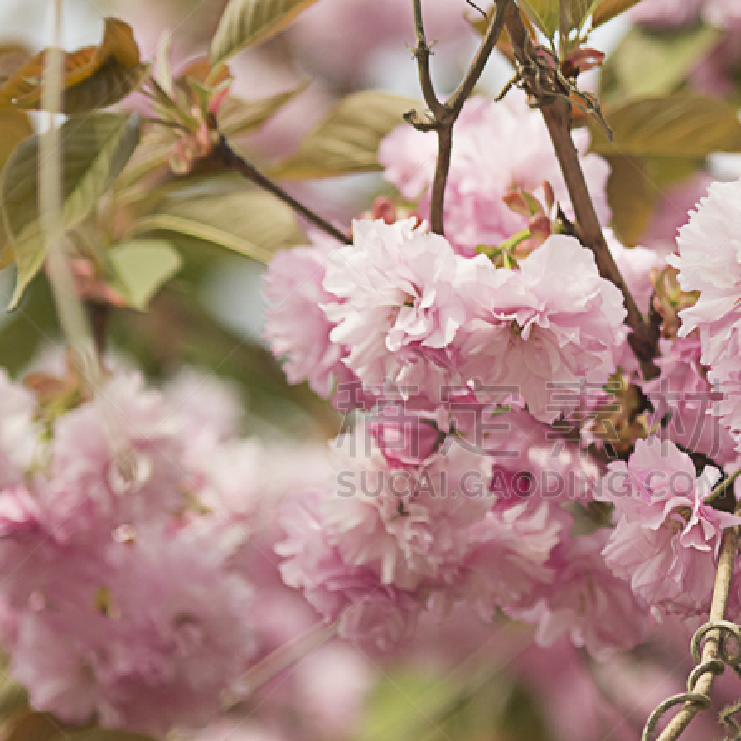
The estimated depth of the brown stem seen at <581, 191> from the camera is 397 mm.
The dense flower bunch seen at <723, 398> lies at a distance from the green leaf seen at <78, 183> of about 196 mm.
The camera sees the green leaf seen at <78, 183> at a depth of 432 mm.
